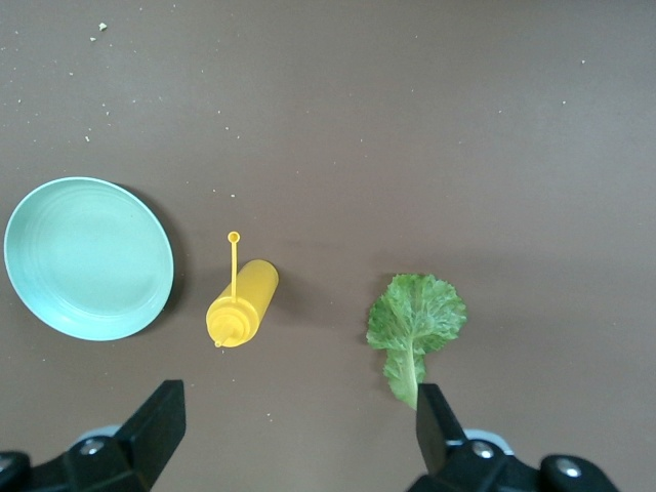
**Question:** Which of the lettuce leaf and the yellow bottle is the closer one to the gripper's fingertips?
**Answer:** yellow bottle

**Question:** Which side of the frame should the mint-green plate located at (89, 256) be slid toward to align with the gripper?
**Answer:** right

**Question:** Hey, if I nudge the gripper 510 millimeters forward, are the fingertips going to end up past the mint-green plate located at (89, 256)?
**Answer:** yes

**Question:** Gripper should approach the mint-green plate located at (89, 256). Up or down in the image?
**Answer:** up

